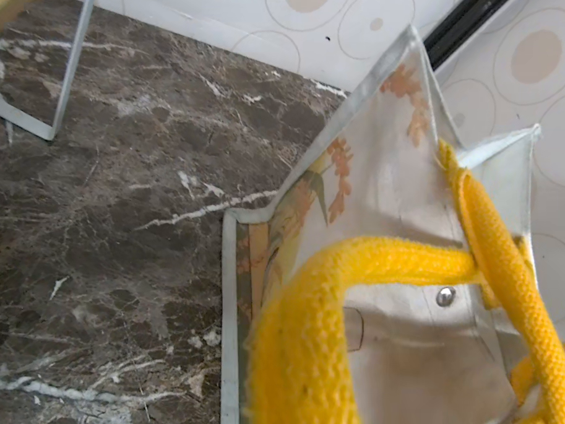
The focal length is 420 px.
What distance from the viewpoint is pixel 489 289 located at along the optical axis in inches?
5.83

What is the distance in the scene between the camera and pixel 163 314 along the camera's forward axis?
0.309 m

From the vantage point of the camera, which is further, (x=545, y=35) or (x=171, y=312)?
(x=545, y=35)

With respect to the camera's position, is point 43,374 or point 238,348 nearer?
point 43,374

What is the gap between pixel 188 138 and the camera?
16.02 inches

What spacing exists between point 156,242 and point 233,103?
19.2 centimetres

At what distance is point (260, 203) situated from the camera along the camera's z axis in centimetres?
41.6

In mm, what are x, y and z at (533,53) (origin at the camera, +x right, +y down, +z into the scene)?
(306, -179, 496)

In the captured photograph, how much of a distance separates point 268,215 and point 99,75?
0.611 ft

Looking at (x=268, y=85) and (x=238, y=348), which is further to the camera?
(x=268, y=85)

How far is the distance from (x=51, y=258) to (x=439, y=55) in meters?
0.529

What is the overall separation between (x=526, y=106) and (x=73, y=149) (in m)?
0.493

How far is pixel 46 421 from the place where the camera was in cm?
24.2

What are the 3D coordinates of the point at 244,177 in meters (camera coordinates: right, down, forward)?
(-0.036, -0.031, 0.423)

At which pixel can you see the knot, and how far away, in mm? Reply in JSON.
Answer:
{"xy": [562, 413], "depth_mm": 117}

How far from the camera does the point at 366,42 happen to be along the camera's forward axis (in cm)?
57.2

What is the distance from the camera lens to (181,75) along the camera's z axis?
44.2cm

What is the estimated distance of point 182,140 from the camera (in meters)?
0.402
